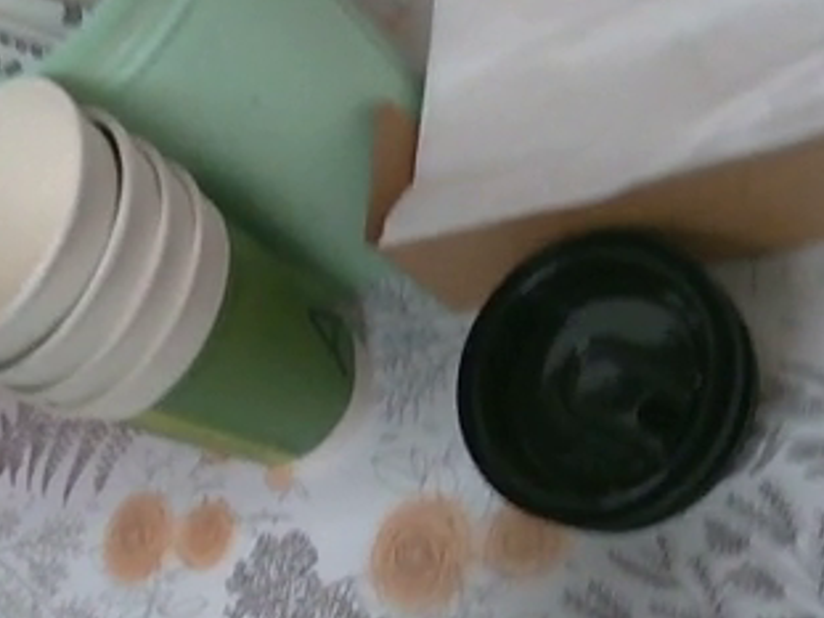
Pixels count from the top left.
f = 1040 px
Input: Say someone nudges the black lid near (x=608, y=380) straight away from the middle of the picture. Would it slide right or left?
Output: right
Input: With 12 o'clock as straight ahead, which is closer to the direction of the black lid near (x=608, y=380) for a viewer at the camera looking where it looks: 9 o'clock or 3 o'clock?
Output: 3 o'clock
